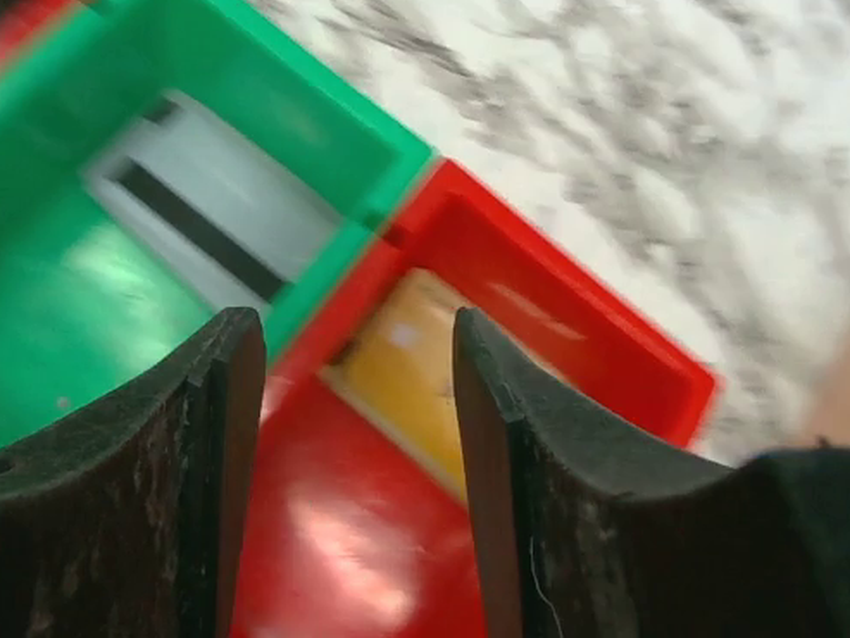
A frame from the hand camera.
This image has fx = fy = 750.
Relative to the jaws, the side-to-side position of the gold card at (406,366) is 14 millimetres to the right.
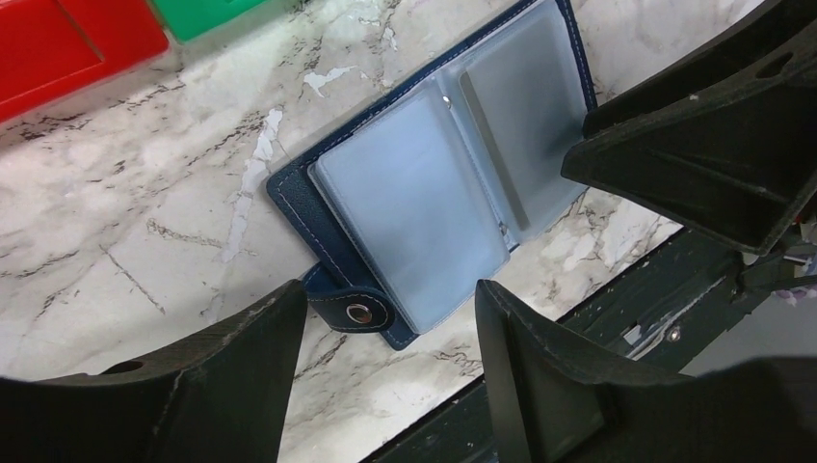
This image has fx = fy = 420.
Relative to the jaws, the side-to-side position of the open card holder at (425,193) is 13 millimetres to the right.
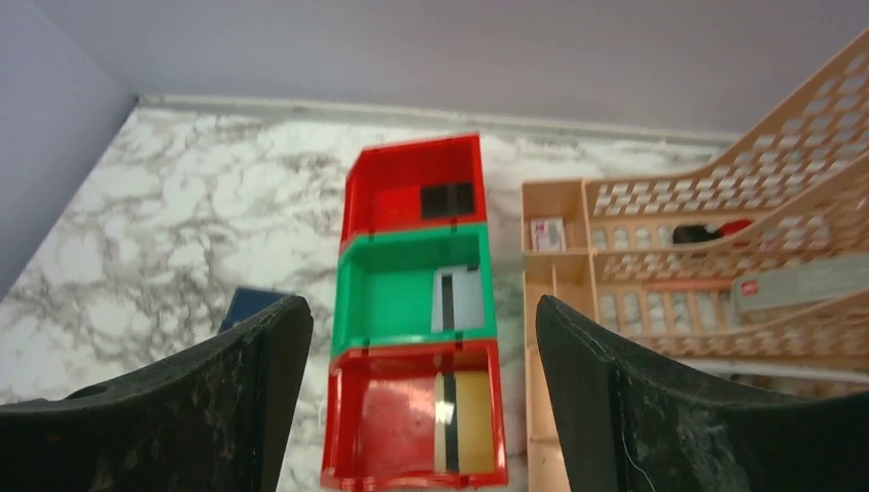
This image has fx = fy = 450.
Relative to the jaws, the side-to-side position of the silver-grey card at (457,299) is 28 millimetres to the right.
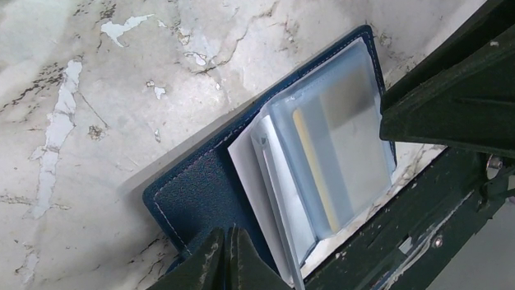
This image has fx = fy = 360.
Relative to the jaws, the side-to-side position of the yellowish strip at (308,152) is 41 millimetres to the right.
